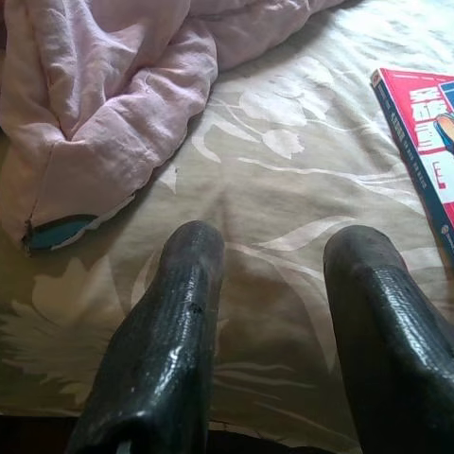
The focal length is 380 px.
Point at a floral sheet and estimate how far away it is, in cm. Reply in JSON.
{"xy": [271, 170], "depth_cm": 24.3}
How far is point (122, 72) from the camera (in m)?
0.215
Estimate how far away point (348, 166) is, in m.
0.257
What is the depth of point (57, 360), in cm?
25.2
